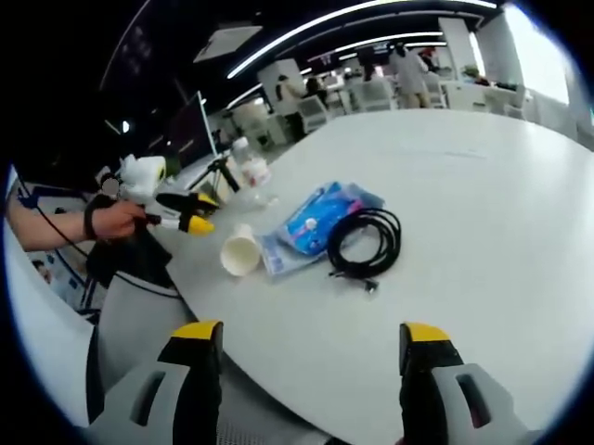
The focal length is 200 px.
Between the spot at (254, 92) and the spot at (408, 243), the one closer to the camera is the spot at (408, 243).
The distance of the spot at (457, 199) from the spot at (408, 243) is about 13.5 centimetres.
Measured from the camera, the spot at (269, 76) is 327.2 centimetres away.
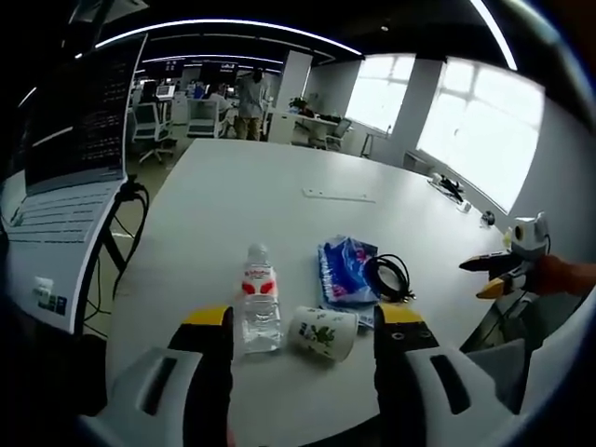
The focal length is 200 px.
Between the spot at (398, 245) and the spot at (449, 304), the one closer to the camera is the spot at (449, 304).
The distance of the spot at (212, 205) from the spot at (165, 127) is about 290.6 centimetres.
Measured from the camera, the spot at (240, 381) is 17.6 centimetres away.
